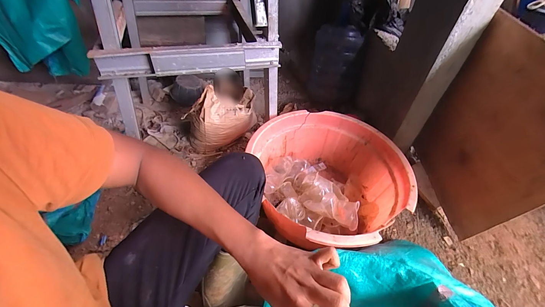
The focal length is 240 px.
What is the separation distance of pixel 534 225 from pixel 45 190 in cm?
152.2

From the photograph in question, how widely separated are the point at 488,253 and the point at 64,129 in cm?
126.9

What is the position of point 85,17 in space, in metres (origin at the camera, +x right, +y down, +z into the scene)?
(-0.902, -0.656, 1.165)

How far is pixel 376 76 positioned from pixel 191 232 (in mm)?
1144

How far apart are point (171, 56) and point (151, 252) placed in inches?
21.87

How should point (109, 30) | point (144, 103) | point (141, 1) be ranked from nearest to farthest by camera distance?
point (109, 30) → point (141, 1) → point (144, 103)

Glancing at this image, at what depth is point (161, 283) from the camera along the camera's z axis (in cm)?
41.4

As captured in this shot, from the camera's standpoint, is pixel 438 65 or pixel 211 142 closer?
pixel 438 65

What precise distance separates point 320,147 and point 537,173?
66.6 cm

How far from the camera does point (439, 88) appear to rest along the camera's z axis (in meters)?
0.87

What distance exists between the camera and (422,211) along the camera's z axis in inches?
39.38

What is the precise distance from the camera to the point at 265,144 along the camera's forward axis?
921 millimetres

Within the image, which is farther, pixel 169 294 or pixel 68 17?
pixel 68 17

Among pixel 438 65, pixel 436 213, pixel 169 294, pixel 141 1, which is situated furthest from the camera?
pixel 141 1

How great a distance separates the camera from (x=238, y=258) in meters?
0.32

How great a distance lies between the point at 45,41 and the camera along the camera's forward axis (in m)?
1.08

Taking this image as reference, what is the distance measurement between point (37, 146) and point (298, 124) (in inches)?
33.55

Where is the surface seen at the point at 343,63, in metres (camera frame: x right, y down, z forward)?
(0.370, -0.467, 1.252)

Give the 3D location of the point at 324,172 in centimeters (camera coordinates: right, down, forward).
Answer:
(23.3, 8.7, 108.5)

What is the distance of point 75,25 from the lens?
3.530 feet

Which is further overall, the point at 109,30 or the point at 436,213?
the point at 436,213

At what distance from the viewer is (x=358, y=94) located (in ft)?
4.26

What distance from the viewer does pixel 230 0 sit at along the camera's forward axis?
1.13m
